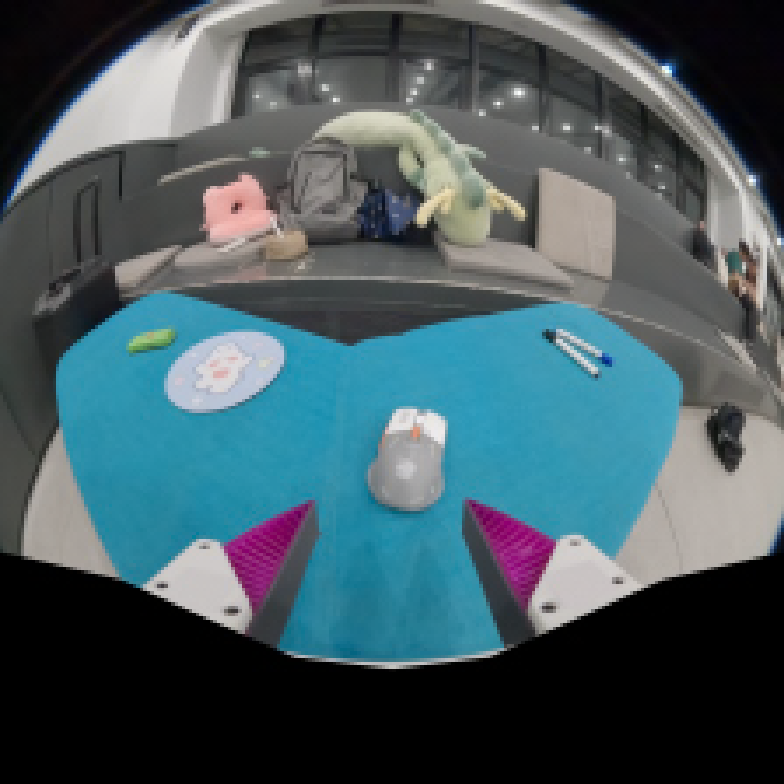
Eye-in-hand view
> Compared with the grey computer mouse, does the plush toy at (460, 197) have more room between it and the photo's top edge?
no
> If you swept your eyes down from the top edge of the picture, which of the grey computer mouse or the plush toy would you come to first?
the plush toy
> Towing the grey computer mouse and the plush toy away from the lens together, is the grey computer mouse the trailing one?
yes
